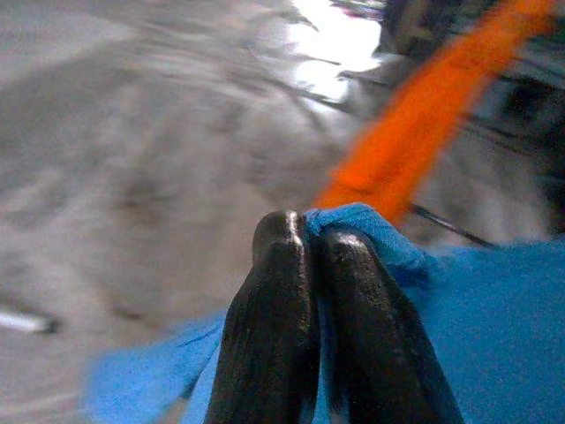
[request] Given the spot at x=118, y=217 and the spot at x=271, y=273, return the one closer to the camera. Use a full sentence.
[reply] Measured from the camera, the closer of the spot at x=118, y=217 and the spot at x=271, y=273 is the spot at x=271, y=273.
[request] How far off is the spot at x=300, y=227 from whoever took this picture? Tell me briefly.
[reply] The depth of the spot at x=300, y=227 is 8.2 centimetres.
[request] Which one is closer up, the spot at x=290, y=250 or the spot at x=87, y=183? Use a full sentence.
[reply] Between the spot at x=290, y=250 and the spot at x=87, y=183, the lens is nearest to the spot at x=290, y=250.
